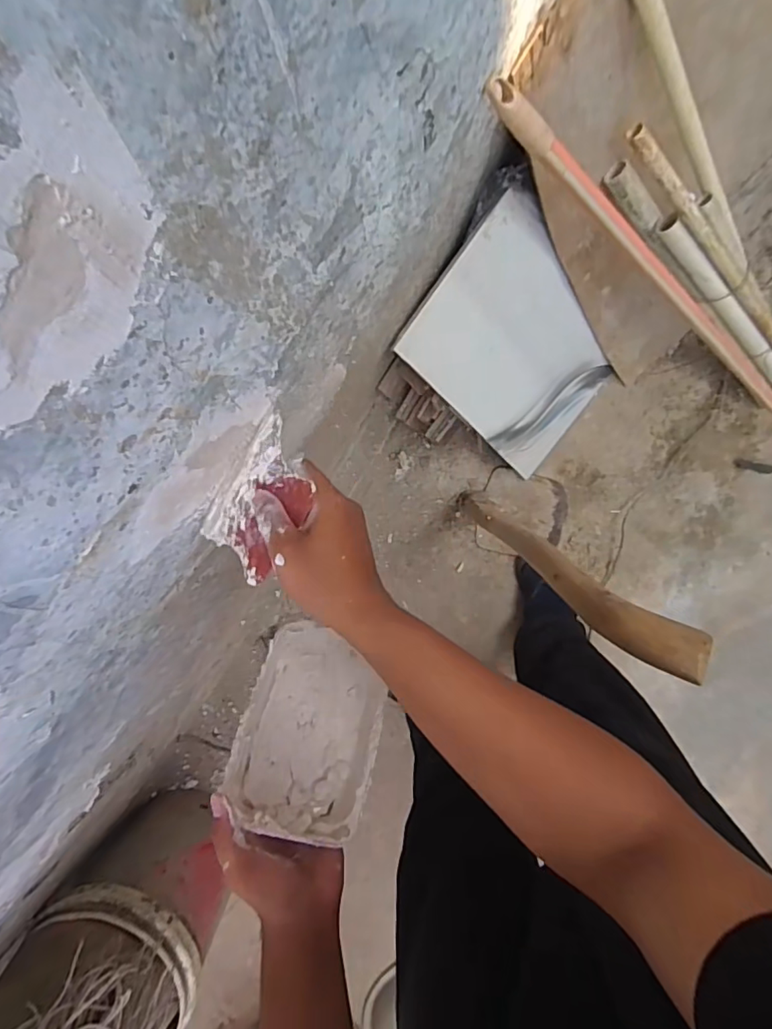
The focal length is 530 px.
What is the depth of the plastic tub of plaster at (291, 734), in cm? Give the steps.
Edges: (335, 633), (271, 838)
Physical span ≈ 19.2 cm
Span in pixels = sqrt((335 - 271)^2 + (838 - 633)^2) = 215 px
Distance = focal length * physical span / span in pixels = 530 * 19.2 / 215 = 47.3 cm
